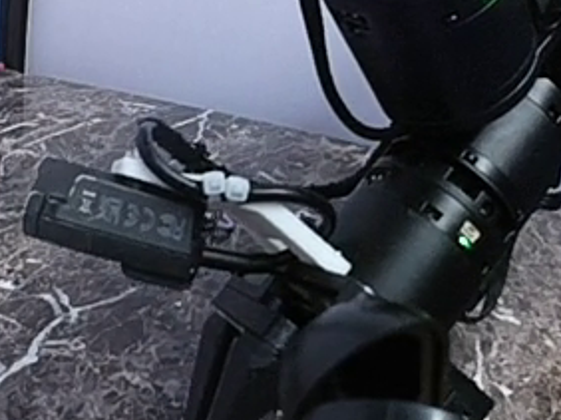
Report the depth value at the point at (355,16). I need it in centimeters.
~18.0 centimeters.
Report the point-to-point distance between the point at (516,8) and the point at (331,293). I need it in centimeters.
~9.6 centimeters.
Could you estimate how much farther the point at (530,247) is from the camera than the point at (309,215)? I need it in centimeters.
~29.9 centimeters.
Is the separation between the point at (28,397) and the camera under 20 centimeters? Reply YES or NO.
NO.
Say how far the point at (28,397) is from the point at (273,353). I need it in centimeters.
~14.9 centimeters.
